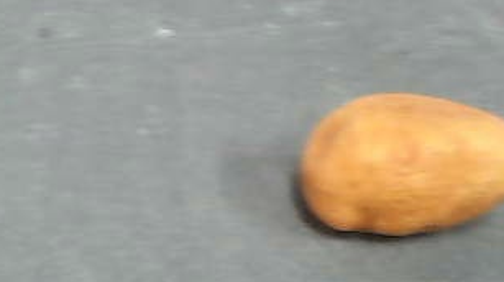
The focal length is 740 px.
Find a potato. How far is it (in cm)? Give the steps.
Pixel: (398, 163)
Edge pixels: (413, 94), (413, 233)
Size in pixels = 233 - 94 = 139 px
Actual size ~ 6.0 cm
Distance from the camera = focal length * actual size / size in pixels = 740 * 6.0 / 139 = 31.9 cm
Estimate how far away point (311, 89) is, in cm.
44.1
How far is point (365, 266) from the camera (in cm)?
31.5
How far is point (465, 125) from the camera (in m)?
0.31
